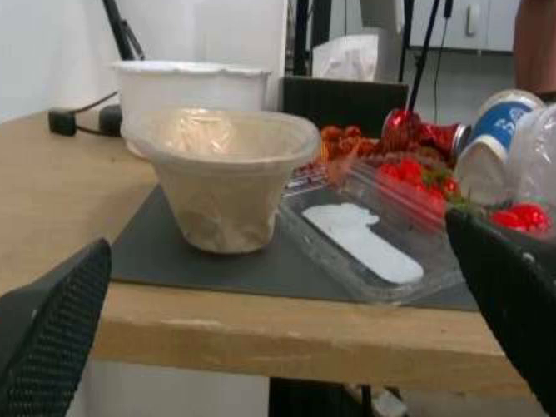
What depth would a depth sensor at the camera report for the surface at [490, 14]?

~2566 mm

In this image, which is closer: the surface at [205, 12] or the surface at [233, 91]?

The surface at [233, 91]

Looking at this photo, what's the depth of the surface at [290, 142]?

~328 mm

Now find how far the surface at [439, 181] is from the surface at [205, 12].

~533 mm

